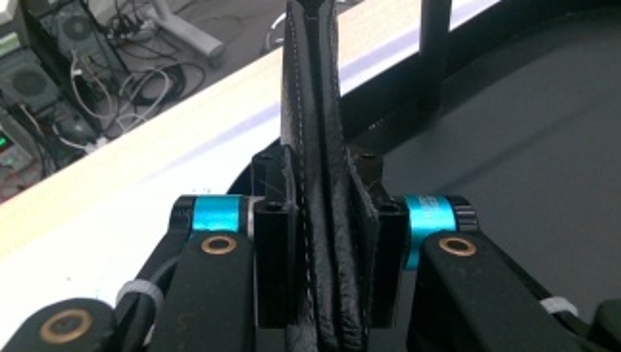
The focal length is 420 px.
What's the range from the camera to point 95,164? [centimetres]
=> 25.9 cm
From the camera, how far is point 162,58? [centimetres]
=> 144.7 cm
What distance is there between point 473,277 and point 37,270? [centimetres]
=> 22.2 cm
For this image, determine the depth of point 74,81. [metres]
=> 1.222 m
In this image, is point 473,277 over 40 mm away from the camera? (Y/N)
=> Y
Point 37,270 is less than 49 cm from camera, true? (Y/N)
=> Y
